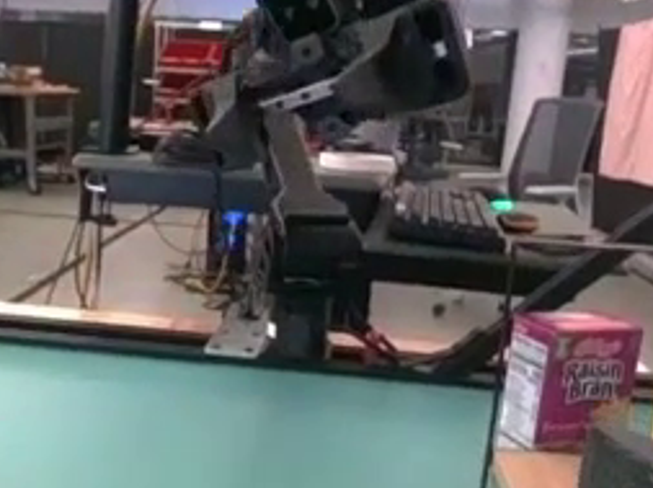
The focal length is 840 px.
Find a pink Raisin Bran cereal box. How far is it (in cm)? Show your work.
Position in the image: (571, 360)
Opposite edges: (507, 374), (630, 391)
Span in pixels = √((630 - 507)² + (391 - 374)²) = 124 px
Actual span ≈ 8.8 cm
Depth = focal length · actual span / span in pixels = 840 · 8.8 / 124 = 59.6 cm
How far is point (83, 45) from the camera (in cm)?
594.2
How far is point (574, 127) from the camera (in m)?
4.70
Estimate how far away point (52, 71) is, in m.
6.01
